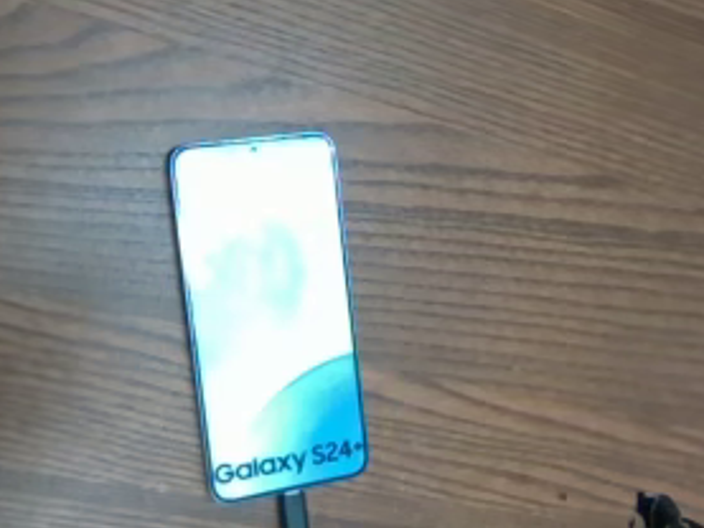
closer to viewer the surface at 186,242 vs the surface at 557,366:
The surface at 186,242.
the surface at 69,384 distance to camera:
0.34 m.
the surface at 557,366 → the surface at 255,186 length:
0.18 m.
direct distance the surface at 293,316–the surface at 69,384:
0.10 m.
3D distance between the surface at 186,242 and the surface at 212,356:
0.05 m.
the surface at 293,316 observed depth:
0.37 m.
range to the surface at 245,19:
0.36 m.
distance from camera to the surface at 212,356:
0.35 m.
